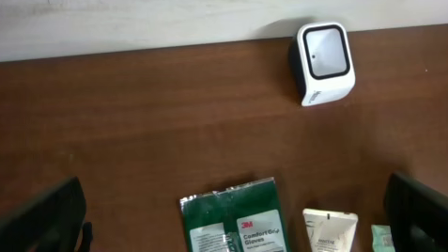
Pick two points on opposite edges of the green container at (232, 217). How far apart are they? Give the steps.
Physical size ≈ 13.9 cm
Edges: (185, 233), (281, 214)
Size in pixels = √((281 − 185)² + (233 − 214)²) = 98 px
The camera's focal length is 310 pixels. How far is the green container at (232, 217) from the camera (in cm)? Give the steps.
Distance from the camera = focal length × physical size ÷ size in pixels = 310 × 13.9 ÷ 98 = 44.0 cm
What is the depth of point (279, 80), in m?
0.553
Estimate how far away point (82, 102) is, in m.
0.492
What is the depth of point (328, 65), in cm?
49.7
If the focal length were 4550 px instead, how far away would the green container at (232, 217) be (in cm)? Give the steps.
Distance from the camera = focal length × physical size ÷ size in pixels = 4550 × 13.9 ÷ 98 = 645.4 cm
